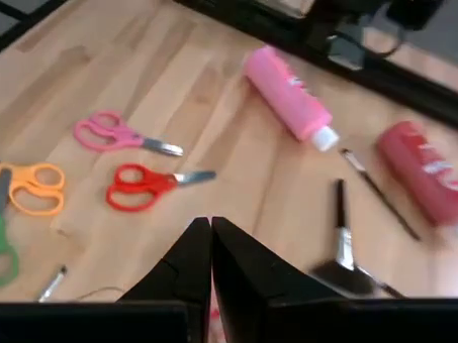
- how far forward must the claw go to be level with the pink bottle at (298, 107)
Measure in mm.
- around 326 millimetres
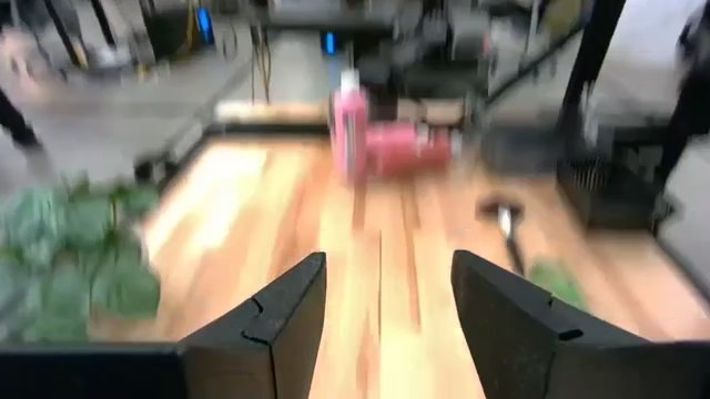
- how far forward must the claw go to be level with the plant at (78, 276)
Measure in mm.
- around 199 millimetres
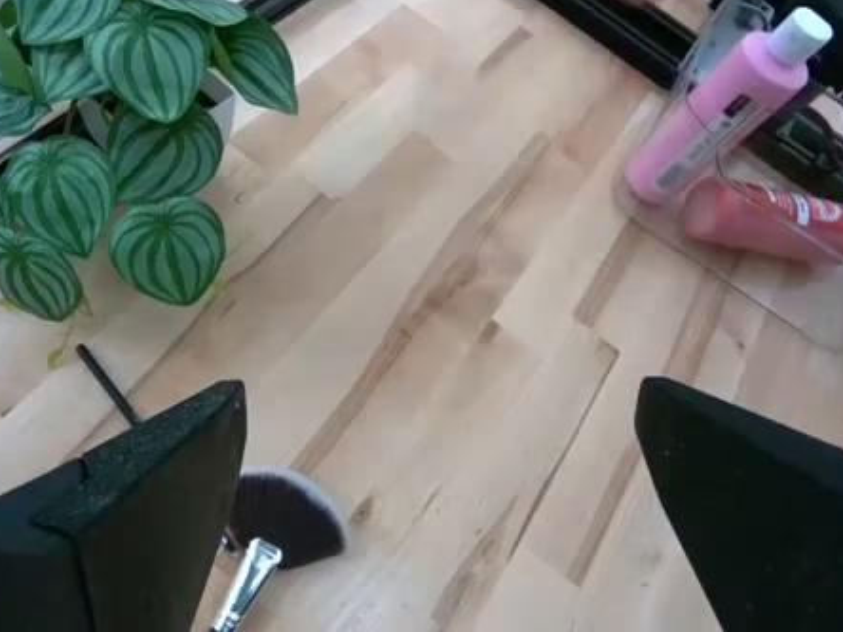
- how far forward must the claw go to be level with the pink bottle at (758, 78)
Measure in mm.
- around 309 millimetres
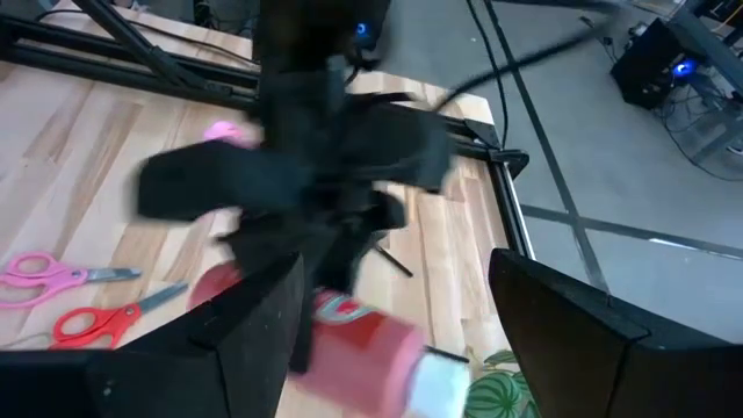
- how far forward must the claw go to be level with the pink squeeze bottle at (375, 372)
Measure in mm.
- around 40 millimetres
